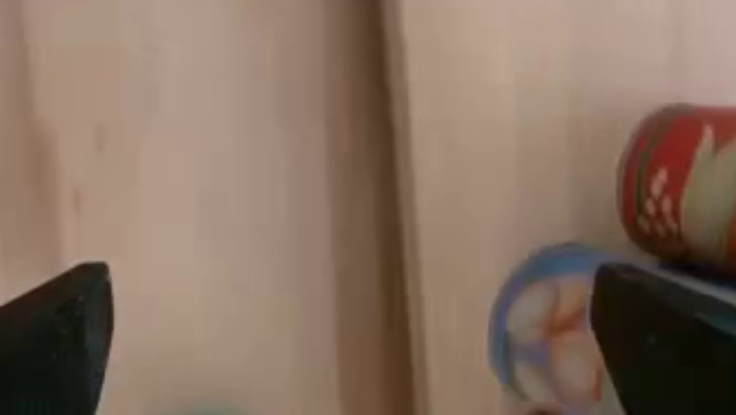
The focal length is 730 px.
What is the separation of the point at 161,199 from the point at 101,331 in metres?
0.178

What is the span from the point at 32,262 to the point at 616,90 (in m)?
0.235

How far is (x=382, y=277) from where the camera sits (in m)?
0.318

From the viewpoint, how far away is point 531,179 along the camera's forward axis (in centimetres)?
28.8

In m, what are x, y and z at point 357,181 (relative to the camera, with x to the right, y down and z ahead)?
(-0.005, -0.011, 0.305)

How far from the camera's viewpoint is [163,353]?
0.920ft

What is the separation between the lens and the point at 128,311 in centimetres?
27.2

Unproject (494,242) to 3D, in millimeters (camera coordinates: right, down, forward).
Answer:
(47, 13, 284)

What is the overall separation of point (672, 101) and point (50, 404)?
29.1 centimetres

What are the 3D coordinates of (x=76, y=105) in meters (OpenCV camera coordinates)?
(-0.105, -0.037, 0.251)

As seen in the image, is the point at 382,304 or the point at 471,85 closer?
the point at 471,85

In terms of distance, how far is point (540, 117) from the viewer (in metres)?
0.285

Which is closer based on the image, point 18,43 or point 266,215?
point 18,43

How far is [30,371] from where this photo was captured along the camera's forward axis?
0.077 meters

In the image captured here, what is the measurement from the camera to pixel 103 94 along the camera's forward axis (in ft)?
0.836

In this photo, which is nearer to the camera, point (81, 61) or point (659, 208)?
point (81, 61)

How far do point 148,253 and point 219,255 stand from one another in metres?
0.028

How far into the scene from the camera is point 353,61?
0.971 ft

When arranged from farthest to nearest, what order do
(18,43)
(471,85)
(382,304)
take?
1. (382,304)
2. (471,85)
3. (18,43)

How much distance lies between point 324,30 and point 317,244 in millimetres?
88

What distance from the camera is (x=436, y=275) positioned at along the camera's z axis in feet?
0.904

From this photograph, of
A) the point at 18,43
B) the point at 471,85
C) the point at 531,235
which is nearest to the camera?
the point at 18,43

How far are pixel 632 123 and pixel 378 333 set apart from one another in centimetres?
13.8
